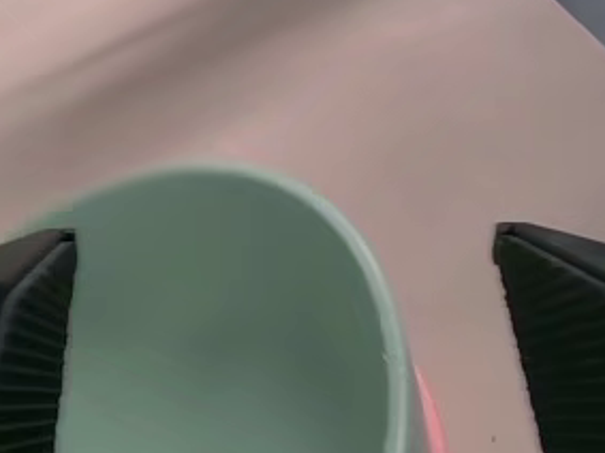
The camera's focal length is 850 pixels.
Say how far the surface at (522, 148) is from the surface at (499, 122). In centimetres, please.
1.4
the surface at (20, 287) further than 10 cm from cam
Write 1 for yes and 0 for no.
0
Estimate depth: the surface at (1, 60). In centimetres, please.
38.5
From the camera's point of view, is the surface at (58, 306) more than 18 cm away? Write 1 for yes and 0 for no.
0
How far into the scene is the surface at (522, 148), counting from the camera, in centimetres?
26.0
is the surface at (499, 122) further away than 11 cm from cam
Write 1 for yes and 0 for no.
1
